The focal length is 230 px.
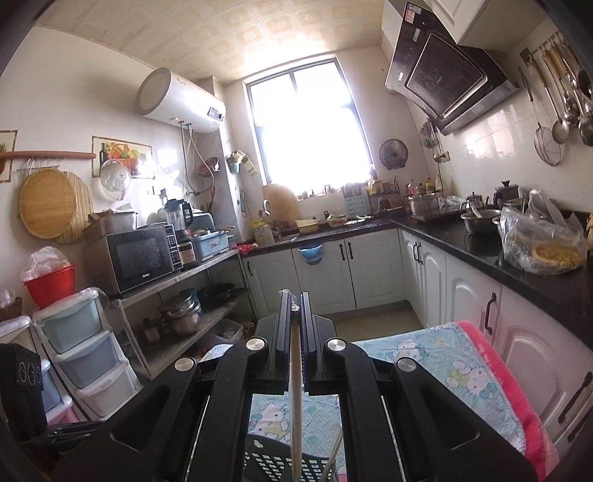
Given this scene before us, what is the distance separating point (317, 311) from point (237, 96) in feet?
8.137

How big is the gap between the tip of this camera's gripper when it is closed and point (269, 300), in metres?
1.805

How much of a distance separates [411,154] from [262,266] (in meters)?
1.750

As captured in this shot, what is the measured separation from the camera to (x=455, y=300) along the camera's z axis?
694 millimetres

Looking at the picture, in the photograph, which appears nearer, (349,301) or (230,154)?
(349,301)

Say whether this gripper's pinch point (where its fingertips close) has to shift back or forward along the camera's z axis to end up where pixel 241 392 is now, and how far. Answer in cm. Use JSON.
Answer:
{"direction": "back", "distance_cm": 7.5}

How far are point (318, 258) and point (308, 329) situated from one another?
157.1cm

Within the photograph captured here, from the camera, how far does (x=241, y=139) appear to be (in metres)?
2.263

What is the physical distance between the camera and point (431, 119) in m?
1.239

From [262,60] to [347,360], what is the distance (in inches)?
109.33

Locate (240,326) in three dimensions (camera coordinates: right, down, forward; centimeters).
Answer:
(-39.1, 59.0, 152.9)

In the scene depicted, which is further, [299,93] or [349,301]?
[299,93]

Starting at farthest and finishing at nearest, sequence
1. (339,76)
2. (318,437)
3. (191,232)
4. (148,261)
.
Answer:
(339,76) → (191,232) → (148,261) → (318,437)

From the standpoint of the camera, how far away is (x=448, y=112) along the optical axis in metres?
1.013

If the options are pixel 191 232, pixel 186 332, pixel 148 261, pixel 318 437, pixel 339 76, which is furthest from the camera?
pixel 339 76

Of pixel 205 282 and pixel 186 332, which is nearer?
pixel 186 332

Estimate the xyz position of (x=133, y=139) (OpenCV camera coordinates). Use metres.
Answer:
(-1.205, -0.777, 1.248)

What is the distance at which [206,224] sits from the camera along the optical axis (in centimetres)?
175.3

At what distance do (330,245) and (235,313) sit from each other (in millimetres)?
941

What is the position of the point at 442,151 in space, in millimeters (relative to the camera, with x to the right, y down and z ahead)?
(1209, -757, 1467)

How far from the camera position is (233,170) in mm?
2134

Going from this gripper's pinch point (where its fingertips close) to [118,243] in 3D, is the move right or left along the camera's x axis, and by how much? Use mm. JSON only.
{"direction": "left", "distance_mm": 783}

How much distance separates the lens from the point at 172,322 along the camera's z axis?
109.0 centimetres

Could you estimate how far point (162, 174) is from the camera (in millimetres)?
1547

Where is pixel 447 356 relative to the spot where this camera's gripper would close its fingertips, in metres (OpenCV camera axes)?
(0.351, 0.223, 0.260)

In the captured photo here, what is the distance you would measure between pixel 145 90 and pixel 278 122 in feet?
4.834

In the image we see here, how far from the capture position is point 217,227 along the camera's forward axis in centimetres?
208.1
